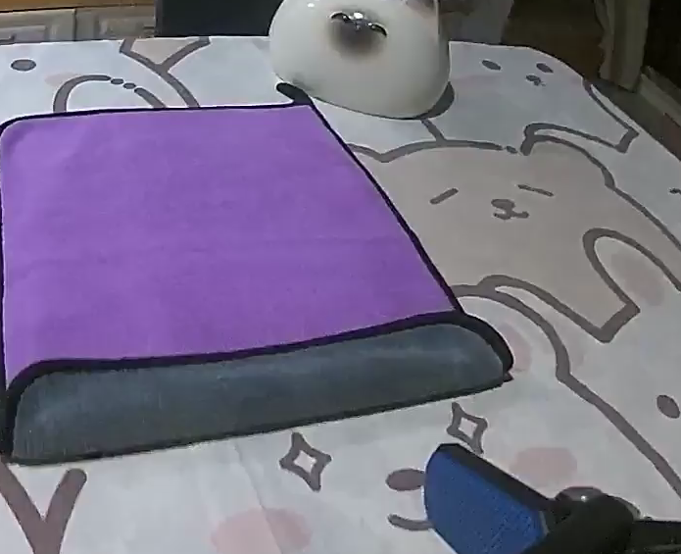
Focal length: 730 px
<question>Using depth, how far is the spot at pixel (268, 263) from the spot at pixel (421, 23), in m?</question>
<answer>0.304 m</answer>
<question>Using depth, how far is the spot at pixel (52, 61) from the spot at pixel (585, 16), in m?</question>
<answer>2.979 m</answer>
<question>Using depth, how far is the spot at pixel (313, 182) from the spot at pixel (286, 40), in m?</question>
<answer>0.191 m</answer>
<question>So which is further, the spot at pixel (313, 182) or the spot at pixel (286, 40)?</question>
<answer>the spot at pixel (286, 40)</answer>
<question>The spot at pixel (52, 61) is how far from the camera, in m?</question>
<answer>0.645 m</answer>
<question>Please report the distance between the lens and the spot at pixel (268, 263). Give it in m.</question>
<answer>0.487 m</answer>
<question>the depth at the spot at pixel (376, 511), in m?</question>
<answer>0.367 m</answer>
